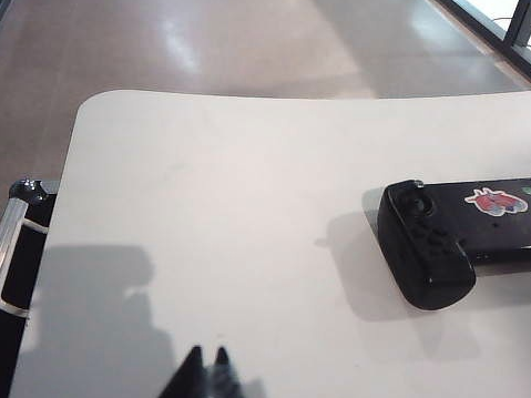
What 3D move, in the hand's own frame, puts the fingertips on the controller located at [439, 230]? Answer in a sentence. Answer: Measured from the fingertips in the gripper's frame, the controller located at [439, 230] lies 14.5 cm right, 14.8 cm down and 24.4 cm forward.
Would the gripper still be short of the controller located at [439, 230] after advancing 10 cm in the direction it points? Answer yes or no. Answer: Yes.
